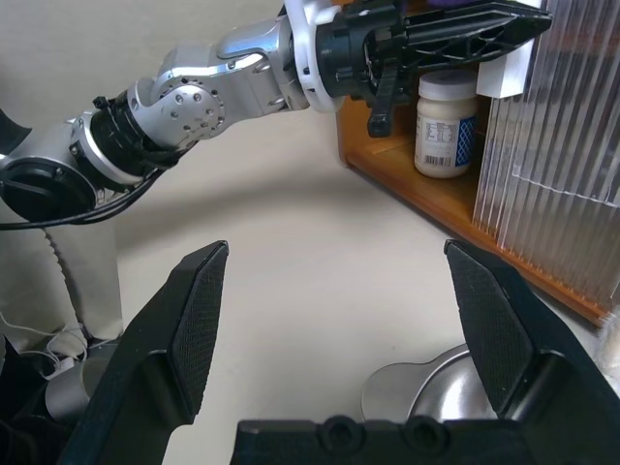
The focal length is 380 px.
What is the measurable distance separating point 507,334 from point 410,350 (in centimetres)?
17.8

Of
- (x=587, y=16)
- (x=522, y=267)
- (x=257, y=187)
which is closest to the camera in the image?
(x=587, y=16)

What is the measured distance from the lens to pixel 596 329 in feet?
0.78

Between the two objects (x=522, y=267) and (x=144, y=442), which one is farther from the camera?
(x=522, y=267)

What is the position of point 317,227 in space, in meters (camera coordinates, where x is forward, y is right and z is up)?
(0.360, 0.012, 0.004)

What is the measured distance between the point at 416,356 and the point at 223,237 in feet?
0.69

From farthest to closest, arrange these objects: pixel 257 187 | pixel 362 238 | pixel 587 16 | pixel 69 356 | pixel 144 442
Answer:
1. pixel 69 356
2. pixel 257 187
3. pixel 362 238
4. pixel 587 16
5. pixel 144 442

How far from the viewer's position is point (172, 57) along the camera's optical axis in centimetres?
24.8

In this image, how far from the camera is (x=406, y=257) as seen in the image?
0.31m

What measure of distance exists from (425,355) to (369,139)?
0.831ft

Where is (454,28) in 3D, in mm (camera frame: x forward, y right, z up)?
(191, 76, 102)

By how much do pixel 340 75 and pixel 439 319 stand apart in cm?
17.1

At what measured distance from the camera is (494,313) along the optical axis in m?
0.08

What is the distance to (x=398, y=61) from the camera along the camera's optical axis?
208 millimetres

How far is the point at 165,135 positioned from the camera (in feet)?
0.88

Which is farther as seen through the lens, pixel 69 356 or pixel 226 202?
pixel 69 356

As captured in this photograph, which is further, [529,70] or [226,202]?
[226,202]

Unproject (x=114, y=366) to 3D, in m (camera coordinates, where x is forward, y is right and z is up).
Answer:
(0.065, -0.032, -0.023)

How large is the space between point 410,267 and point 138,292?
223 millimetres

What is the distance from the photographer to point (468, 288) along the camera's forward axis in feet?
0.31

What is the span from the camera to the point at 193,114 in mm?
255

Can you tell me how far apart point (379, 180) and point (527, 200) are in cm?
16.2

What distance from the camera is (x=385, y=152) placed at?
41.8 cm
